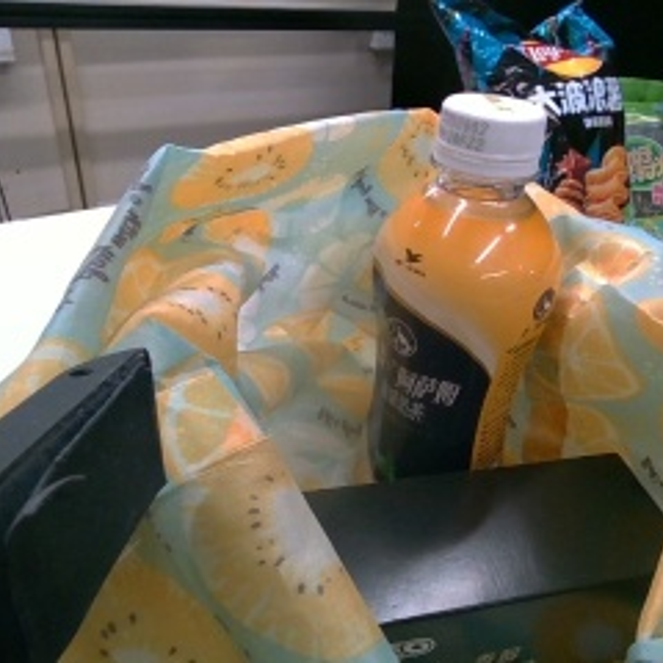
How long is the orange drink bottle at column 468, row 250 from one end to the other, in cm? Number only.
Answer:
12.1
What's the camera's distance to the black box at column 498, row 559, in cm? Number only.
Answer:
17.6
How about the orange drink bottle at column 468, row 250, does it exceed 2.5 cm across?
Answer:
Yes.
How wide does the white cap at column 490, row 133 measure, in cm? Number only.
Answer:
2.8
